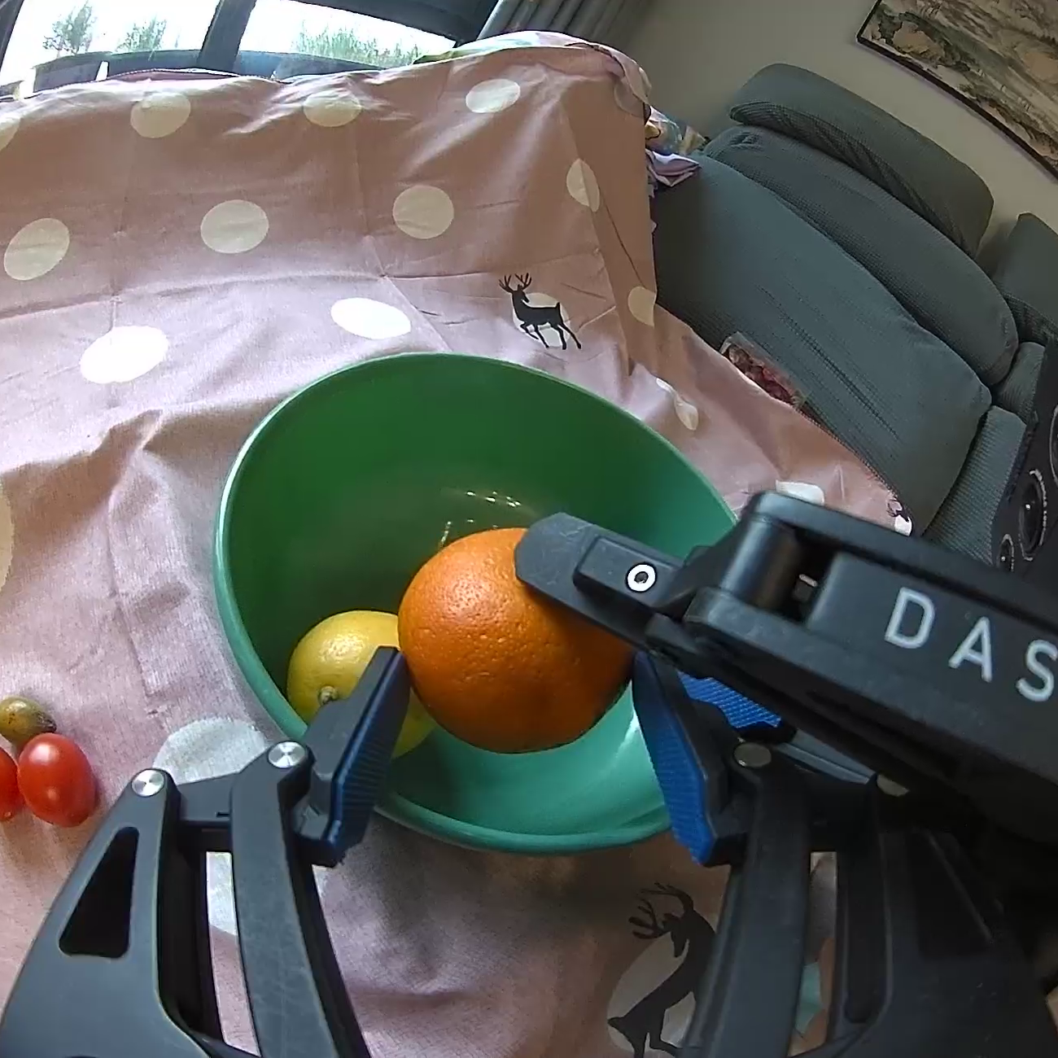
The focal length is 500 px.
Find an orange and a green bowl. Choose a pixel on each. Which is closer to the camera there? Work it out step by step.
Orange: at (507, 670), depth ≈ 10.0 cm
Green bowl: at (394, 456), depth ≈ 21.9 cm
Depths: 10.0 < 21.9
Closer to the camera: orange
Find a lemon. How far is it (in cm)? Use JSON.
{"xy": [330, 659], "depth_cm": 13.0}
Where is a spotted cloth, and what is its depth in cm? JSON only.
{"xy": [181, 244], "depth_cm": 30.0}
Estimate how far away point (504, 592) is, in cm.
10.5
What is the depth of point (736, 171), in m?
0.644
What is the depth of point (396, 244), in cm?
43.0
